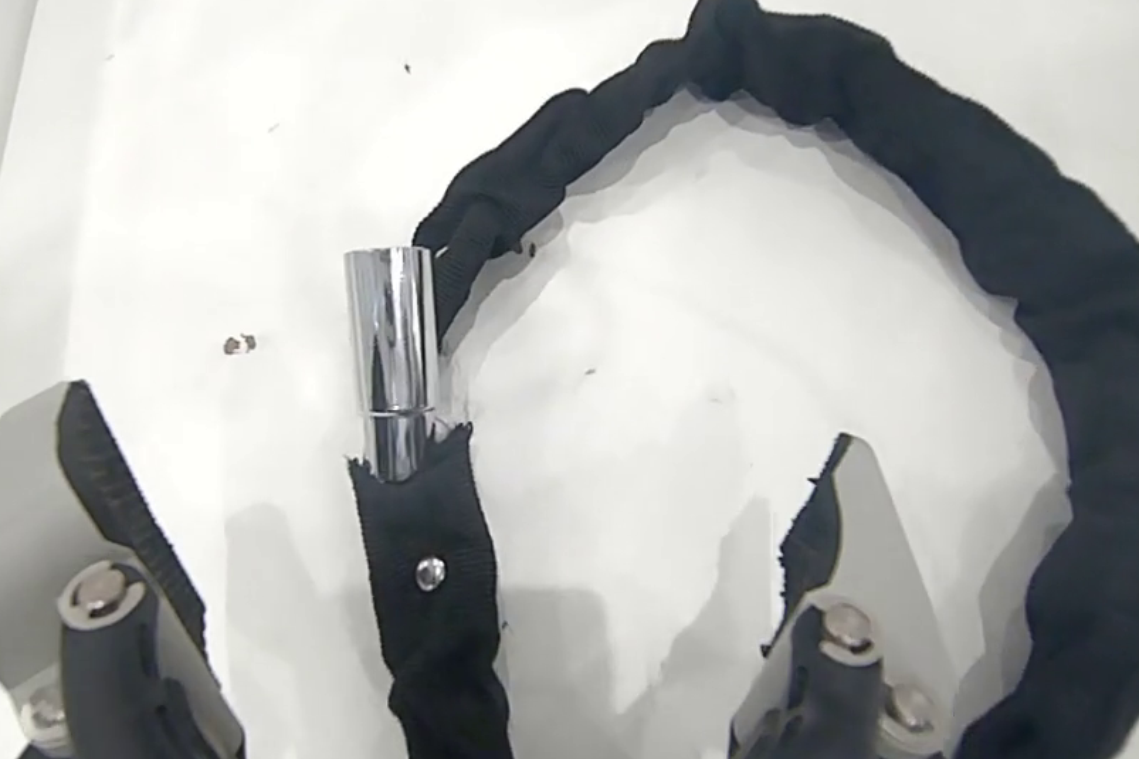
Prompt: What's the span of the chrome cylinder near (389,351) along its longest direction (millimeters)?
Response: Approx. 49 millimeters.

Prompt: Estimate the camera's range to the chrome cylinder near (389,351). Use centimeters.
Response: Approx. 14.3 centimeters.

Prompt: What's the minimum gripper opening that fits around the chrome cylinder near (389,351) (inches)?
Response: Approx. 0.7 inches.

